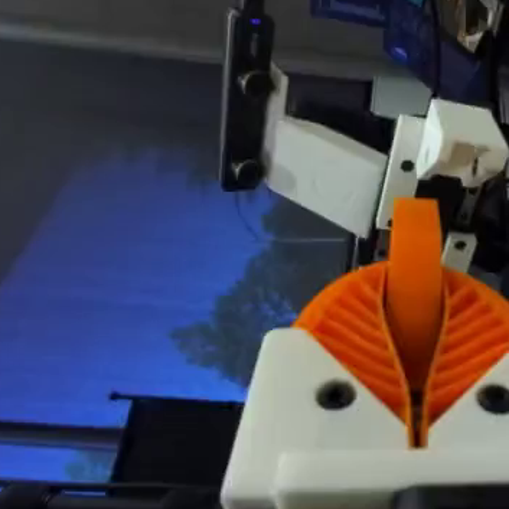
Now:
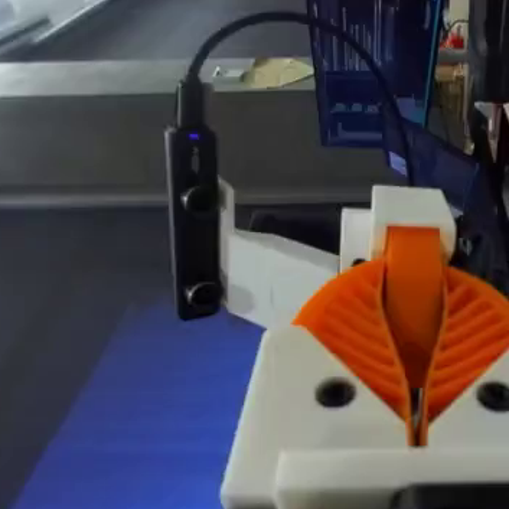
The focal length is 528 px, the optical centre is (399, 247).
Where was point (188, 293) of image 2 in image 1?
[234, 169]
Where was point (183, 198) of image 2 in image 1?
[241, 81]
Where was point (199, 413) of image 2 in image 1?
[165, 272]
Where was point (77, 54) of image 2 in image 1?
out of view
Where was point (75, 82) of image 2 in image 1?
out of view
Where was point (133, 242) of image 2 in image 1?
[95, 92]
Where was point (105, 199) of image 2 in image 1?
[63, 39]
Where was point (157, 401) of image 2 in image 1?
[123, 257]
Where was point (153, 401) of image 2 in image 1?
[119, 256]
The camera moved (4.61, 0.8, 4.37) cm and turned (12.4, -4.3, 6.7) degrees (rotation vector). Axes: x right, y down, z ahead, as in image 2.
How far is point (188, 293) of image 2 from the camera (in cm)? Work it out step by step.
In image 1: (234, 169)
Lens distortion: small
With the camera's turn undone = (234, 169) rotated by (-12.4, 4.3, -6.7) degrees = (276, 301)
Shift in x = 276 - 188 = 88 px
Pixels from centre = 276 - 399 = -123 px
Depth = (focal length * move right - pixels from centre * move ahead) / shift = (528 * 4.61 - (-123) * 4.37) / 88 = (2434.08 - (-537.51)) / 88 = 2971.59 / 88 = 33.8 cm
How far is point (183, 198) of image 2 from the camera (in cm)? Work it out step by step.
In image 1: (241, 81)
Lens distortion: small
With the camera's turn undone = (241, 81) rotated by (-12.4, 4.3, -6.7) degrees = (278, 218)
Shift in x = 278 - 183 = 95 px
Pixels from centre = 278 - 399 = -121 px
Depth = (focal length * move right - pixels from centre * move ahead) / shift = (528 * 4.61 - (-121) * 4.37) / 95 = (2434.08 - (-528.77)) / 95 = 2962.85 / 95 = 31.2 cm
